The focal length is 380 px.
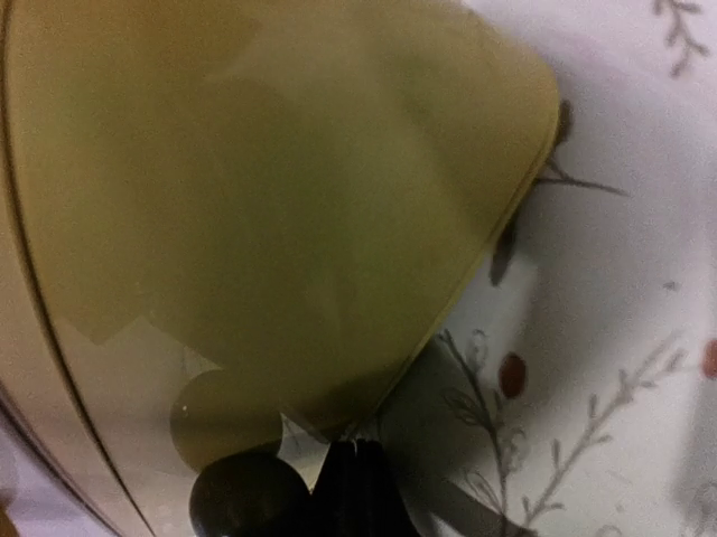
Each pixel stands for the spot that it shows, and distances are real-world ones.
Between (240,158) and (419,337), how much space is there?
5.0 cm

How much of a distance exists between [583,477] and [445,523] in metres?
0.040

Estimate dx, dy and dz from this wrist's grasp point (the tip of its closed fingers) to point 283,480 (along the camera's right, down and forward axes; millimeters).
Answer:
(-17, 1, -13)

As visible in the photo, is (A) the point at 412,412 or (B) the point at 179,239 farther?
(A) the point at 412,412

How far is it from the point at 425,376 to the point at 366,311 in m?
0.024

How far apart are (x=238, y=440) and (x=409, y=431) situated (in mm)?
40

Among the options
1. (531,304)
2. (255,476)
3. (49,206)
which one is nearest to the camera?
(49,206)

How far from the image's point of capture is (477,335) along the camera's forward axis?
67 millimetres

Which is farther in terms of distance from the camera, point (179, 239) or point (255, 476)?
point (255, 476)

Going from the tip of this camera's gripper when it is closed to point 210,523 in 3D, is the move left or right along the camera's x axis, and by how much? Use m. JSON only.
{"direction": "left", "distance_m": 0.034}

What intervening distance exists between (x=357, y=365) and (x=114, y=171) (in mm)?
57

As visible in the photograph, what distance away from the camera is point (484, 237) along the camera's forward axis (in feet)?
0.207

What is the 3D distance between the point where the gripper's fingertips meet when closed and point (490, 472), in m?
0.042

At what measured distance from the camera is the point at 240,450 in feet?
0.268

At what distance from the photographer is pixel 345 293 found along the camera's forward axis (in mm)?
62

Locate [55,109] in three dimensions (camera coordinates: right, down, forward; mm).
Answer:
(-34, -18, 32)

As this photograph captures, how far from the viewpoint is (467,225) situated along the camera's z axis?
0.061m

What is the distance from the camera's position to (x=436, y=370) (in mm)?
77

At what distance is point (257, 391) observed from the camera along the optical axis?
7.0 centimetres

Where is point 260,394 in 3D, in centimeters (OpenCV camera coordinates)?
(-1.9, 2.6, 7.1)

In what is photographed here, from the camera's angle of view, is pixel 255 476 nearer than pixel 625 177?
No

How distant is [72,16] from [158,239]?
0.030m

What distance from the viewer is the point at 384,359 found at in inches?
3.06

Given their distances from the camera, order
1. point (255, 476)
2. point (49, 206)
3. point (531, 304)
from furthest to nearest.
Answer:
1. point (255, 476)
2. point (531, 304)
3. point (49, 206)

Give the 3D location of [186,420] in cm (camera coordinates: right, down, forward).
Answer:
(-3.5, 3.2, 6.9)

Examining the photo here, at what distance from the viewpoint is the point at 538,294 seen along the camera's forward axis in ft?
0.184
